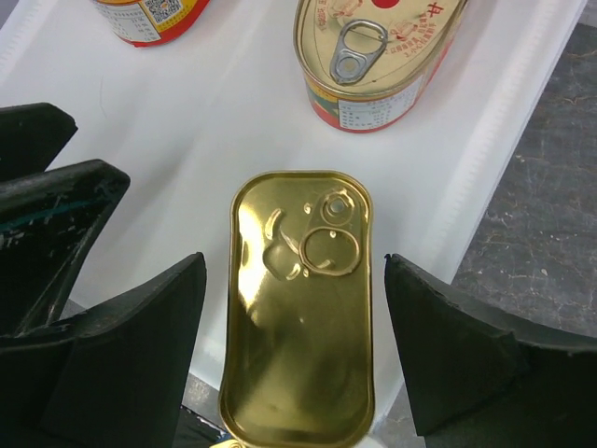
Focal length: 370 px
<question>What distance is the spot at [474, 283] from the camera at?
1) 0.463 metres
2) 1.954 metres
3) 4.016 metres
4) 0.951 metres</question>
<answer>1) 0.463 metres</answer>
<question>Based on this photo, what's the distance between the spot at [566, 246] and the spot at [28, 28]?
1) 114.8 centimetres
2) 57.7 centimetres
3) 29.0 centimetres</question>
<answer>2) 57.7 centimetres</answer>
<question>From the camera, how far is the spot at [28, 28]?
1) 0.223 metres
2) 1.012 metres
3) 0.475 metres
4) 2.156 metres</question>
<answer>1) 0.223 metres</answer>
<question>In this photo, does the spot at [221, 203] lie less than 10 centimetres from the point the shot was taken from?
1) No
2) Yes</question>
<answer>1) No</answer>
